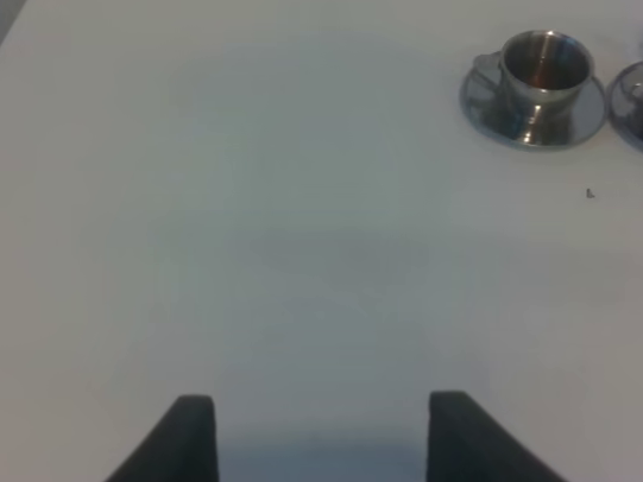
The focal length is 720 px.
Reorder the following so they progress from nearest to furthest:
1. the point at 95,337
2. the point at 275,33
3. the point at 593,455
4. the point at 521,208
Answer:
the point at 593,455
the point at 95,337
the point at 521,208
the point at 275,33

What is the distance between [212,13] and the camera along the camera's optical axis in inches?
17.21

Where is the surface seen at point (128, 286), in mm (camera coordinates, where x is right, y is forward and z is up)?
(-89, 332, -21)

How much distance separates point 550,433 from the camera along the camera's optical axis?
298 millimetres

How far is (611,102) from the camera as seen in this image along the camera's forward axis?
39.0 centimetres

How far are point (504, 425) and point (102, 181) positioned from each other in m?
0.224

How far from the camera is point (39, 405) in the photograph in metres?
0.300

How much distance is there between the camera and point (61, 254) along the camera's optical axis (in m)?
0.341

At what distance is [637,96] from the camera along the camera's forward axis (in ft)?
1.245

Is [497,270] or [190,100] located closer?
[497,270]

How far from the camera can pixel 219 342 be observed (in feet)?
1.041

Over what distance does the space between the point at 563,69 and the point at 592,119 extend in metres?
0.030

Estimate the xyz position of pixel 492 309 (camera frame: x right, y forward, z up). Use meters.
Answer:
(0.077, 0.329, -0.031)

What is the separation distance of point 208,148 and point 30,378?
5.66 inches

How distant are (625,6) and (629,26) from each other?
18mm

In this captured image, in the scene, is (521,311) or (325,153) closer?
(521,311)

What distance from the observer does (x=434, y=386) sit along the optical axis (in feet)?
1.013

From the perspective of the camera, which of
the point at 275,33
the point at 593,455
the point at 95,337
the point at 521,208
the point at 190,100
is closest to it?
the point at 593,455

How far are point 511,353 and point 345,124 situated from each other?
151mm

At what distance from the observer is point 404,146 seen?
1.253ft

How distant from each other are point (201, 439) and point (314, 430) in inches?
7.85

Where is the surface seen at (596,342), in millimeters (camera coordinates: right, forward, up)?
(120, 322, -44)
